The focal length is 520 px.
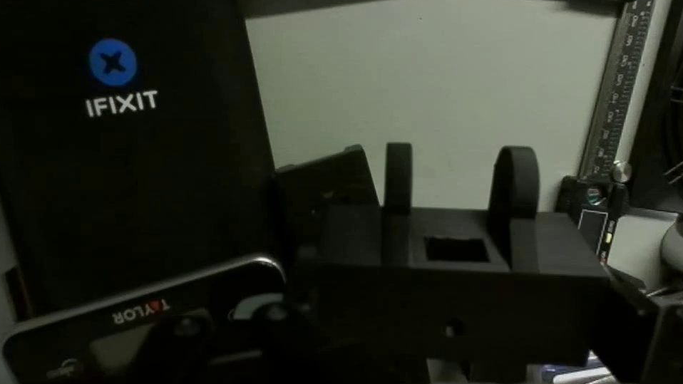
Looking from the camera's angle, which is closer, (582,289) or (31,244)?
(582,289)

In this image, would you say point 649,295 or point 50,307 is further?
point 649,295

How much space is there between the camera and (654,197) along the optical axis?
0.292 meters

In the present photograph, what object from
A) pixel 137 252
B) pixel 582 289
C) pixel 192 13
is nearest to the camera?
pixel 582 289

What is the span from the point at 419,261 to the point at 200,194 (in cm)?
15.9

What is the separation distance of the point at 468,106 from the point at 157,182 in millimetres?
170

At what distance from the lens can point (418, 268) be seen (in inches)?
5.44

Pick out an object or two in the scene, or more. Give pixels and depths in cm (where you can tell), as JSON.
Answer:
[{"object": "digital caliper", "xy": [618, 88], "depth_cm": 28.2}, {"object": "small display", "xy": [137, 330]}, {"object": "black case", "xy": [122, 174], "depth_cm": 26.1}]

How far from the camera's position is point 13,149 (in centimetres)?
25.4

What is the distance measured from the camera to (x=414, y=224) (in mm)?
155

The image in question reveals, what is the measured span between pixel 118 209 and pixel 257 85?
0.094 meters

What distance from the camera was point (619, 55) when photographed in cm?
27.9

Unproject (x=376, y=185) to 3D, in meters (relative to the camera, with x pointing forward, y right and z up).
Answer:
(0.297, 0.020, 0.004)

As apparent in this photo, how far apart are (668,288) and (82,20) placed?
0.346m

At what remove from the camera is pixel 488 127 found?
29.1 cm

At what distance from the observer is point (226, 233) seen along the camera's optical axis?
274 mm

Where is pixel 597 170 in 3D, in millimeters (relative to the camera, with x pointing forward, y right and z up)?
(290, 142, 12)

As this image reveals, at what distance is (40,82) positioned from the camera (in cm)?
24.7
